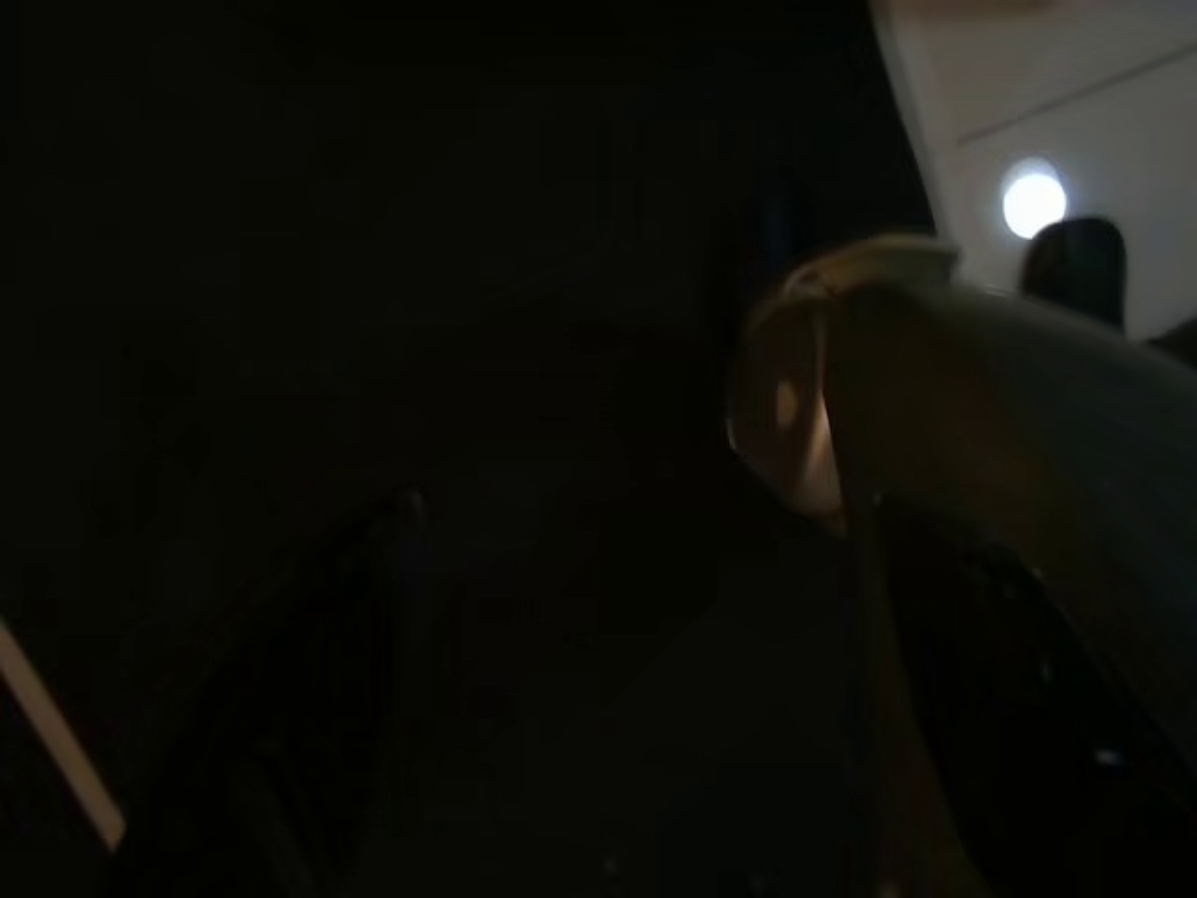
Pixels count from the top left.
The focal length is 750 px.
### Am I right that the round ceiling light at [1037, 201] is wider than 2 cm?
Yes

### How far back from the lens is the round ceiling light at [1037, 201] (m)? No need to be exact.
It's about 0.58 m away.

